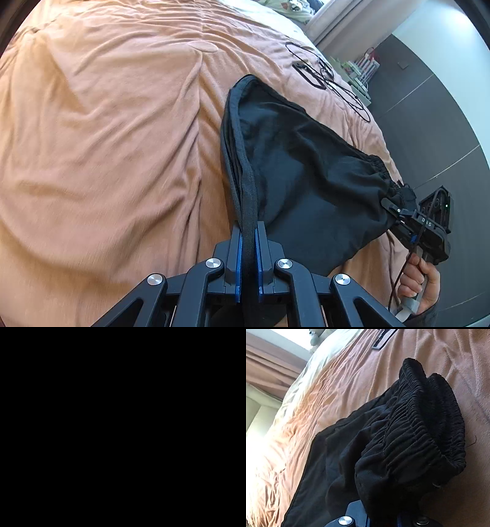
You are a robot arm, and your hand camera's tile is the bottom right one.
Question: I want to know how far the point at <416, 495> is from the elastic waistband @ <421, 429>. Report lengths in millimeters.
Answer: approx. 34 mm

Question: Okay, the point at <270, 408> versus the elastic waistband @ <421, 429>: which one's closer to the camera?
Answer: the elastic waistband @ <421, 429>

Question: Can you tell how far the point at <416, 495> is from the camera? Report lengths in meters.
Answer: approx. 0.083 m

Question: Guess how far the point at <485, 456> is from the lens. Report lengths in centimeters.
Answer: approx. 10.5 cm

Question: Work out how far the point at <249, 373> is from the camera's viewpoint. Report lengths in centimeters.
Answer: approx. 118.5 cm

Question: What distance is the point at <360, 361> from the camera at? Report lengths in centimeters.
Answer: approx. 38.7 cm

